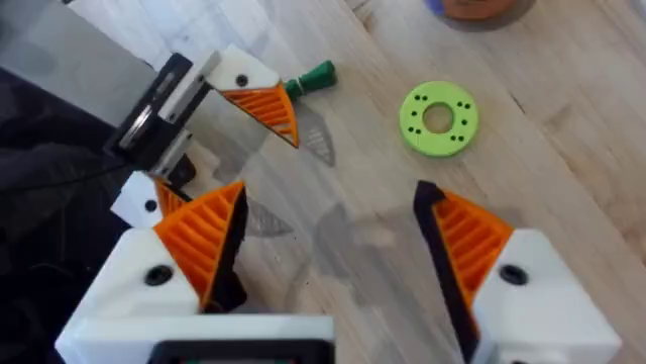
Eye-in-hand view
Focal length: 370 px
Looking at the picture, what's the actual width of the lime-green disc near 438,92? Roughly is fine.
Around 9 cm

